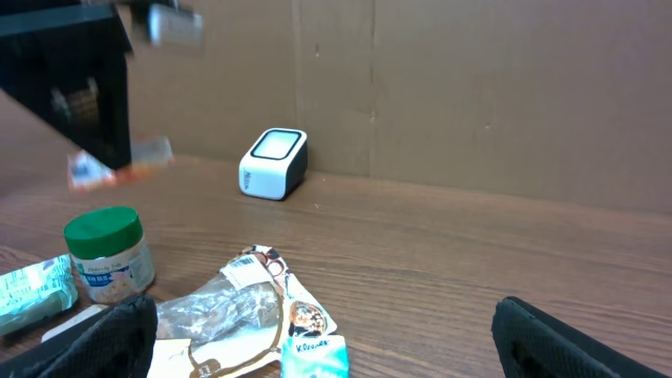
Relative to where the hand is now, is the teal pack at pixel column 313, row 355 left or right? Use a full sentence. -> The teal pack at pixel column 313, row 355 lies to the gripper's left.
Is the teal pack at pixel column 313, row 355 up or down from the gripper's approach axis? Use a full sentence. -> For pointing at the teal pack at pixel column 313, row 355, the required vertical shift in the gripper's own frame is down.
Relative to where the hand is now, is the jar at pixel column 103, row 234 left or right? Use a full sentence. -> The jar at pixel column 103, row 234 lies to the gripper's left.
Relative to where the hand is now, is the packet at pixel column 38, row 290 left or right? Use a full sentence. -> The packet at pixel column 38, row 290 lies to the gripper's left.
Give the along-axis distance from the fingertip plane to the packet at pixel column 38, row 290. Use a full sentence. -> Along where the gripper points, the separation between its tips and the packet at pixel column 38, row 290 is 7.5in.
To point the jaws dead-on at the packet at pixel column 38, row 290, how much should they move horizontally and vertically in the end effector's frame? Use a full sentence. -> In the gripper's own frame, pointing the fingers straight at the packet at pixel column 38, row 290 calls for a shift of 11.7in left and 6.4in down.
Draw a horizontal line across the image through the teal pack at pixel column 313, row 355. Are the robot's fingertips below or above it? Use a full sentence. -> In the image, the robot's fingertips are above the teal pack at pixel column 313, row 355.
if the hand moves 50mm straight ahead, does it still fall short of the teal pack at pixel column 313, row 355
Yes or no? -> yes
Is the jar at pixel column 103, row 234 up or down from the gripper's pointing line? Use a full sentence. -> For pointing at the jar at pixel column 103, row 234, the required vertical shift in gripper coordinates is down.
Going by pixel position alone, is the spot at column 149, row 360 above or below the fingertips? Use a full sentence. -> In the picture, the spot at column 149, row 360 is below the fingertips.
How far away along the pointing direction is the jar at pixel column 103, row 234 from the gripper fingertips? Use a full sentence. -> The approach depth from the fingertips to the jar at pixel column 103, row 234 is about 8.1in.
